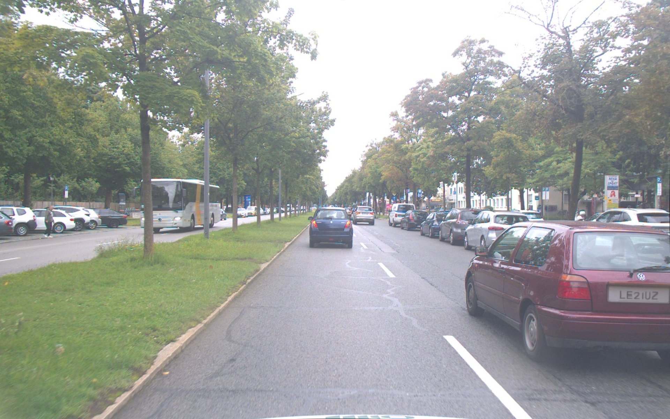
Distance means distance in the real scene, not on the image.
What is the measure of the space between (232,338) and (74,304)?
2611 millimetres

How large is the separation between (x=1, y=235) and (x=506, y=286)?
29.1m

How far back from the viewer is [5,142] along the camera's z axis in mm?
33674

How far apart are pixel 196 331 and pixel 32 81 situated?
27.6ft

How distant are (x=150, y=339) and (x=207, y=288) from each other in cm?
305

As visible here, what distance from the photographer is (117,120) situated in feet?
199

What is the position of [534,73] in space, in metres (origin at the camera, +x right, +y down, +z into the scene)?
(6.84, -4.46, 19.93)

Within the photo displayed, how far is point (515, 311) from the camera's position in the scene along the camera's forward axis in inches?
256

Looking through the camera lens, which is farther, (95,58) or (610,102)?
(610,102)

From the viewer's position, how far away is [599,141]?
20409mm

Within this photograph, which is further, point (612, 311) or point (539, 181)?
point (539, 181)

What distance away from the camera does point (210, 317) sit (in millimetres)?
7369

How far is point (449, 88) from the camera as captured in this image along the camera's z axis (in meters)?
33.1

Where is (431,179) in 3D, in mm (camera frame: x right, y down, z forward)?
(7616, -2098, 47402)

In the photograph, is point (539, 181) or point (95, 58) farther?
point (539, 181)

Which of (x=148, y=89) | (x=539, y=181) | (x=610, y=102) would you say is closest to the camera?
(x=148, y=89)

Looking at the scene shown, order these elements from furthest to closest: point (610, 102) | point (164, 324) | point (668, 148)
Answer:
point (610, 102), point (668, 148), point (164, 324)

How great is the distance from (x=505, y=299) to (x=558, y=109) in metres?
15.3

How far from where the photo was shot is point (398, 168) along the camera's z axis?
201 feet

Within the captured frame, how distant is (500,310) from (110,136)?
57087 mm

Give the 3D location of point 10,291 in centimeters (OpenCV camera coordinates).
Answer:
(-540, 134, 923)

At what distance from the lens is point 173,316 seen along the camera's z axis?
22.6ft

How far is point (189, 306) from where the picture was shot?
7558mm
